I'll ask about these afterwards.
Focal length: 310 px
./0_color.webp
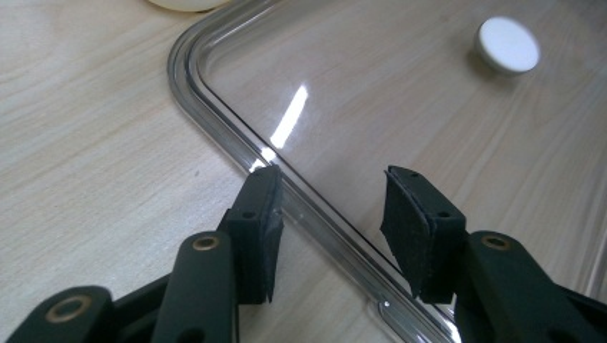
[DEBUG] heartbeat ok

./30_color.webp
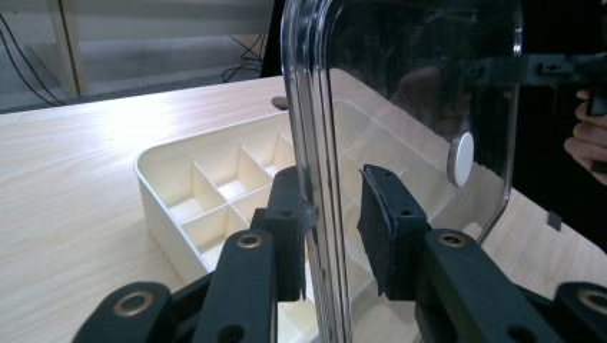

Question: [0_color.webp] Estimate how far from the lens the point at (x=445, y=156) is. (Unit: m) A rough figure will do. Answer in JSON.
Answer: {"answer_m": 0.15}

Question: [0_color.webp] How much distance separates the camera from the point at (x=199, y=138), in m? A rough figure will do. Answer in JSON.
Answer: {"answer_m": 0.12}

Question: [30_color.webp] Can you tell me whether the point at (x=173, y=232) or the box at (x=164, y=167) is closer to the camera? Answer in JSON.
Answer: {"answer": "point at (x=173, y=232)"}

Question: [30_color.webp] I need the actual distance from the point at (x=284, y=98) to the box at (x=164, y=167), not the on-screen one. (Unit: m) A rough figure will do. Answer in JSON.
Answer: {"answer_m": 0.30}

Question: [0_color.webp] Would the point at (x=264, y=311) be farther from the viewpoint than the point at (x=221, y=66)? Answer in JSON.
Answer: {"answer": false}

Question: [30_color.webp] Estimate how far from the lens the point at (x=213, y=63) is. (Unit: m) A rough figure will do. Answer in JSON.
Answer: {"answer_m": 1.80}

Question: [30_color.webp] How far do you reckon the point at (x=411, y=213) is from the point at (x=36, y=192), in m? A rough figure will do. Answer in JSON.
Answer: {"answer_m": 0.35}

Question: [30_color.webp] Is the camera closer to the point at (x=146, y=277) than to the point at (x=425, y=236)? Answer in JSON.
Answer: {"answer": false}

